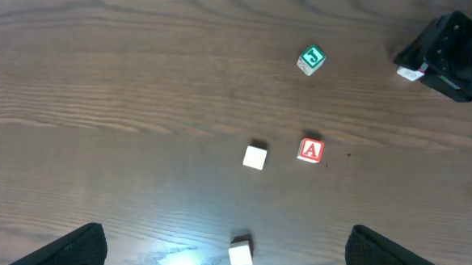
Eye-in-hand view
Input: lateral/vertical alignment correction for the block at column 312, row 58
No need to be exact.
Output: right by 14 cm / up by 1 cm
Input: What's the depth of the block at column 312, row 58 in this frame? No need to be exact.
Output: about 41 cm
